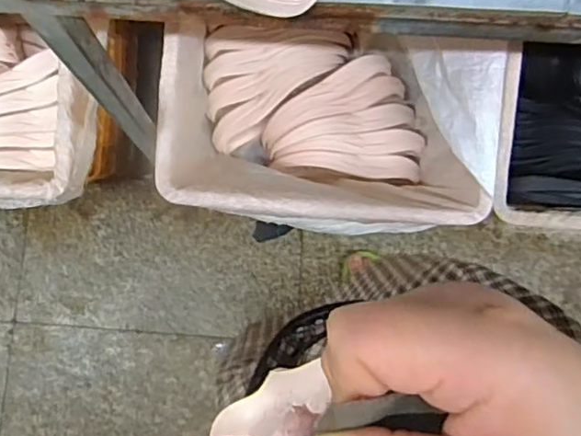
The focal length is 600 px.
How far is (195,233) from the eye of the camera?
1.33 m

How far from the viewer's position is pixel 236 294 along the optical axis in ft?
4.34

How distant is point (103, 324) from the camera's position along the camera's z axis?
4.328ft

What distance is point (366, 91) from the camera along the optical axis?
111.7 centimetres

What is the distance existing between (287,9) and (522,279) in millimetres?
1154

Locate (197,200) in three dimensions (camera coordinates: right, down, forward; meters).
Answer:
(-0.133, -0.027, 0.830)

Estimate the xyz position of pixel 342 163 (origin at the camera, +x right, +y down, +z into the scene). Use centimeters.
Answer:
(9.4, -11.0, 115.6)

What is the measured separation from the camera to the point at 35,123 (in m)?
1.01

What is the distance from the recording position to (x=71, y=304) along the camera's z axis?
4.327 feet

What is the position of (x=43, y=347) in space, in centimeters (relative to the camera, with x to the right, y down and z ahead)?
(-54.6, 27.7, 131.3)

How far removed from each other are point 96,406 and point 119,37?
778 millimetres

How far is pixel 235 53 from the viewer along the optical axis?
1099 millimetres

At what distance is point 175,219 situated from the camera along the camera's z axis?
1.33 m

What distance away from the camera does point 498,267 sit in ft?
4.47
